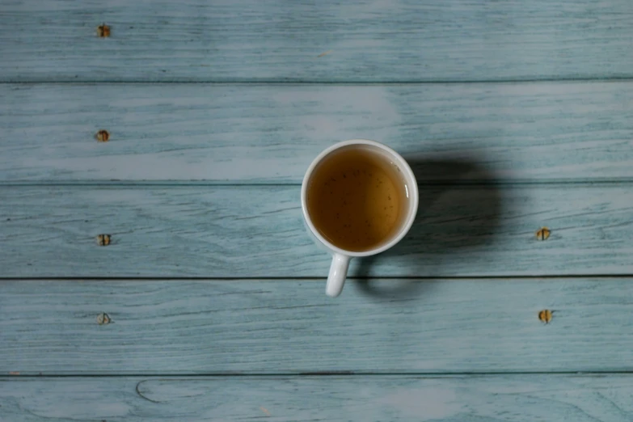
Estimate how far from the lens the coffee cup is. Report lengths in metres. Answer in a sentence.
It's roughly 0.571 m from the lens.
Find the true width of the coffee cup. Report lengths in metres. Tell me briefly.
roughly 0.075 m
how wide the mug handle is? Report lengths in metres. Tell me briefly.
Just about 0.010 m.
From where this photo was taken, how far away is the mug handle? Report lengths in metres. Answer in a sentence.
The camera is 0.548 m from the mug handle.
